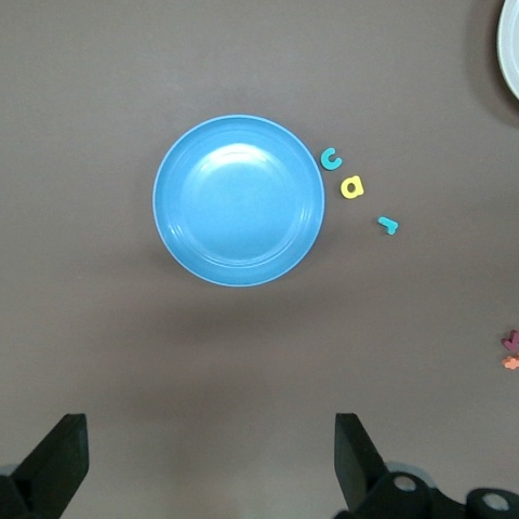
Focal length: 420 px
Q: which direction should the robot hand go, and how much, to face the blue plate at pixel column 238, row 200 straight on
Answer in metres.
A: 0.009 to the right; 0.108 up
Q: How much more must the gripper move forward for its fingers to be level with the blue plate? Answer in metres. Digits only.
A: 0.348
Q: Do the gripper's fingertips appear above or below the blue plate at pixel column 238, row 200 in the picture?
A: below
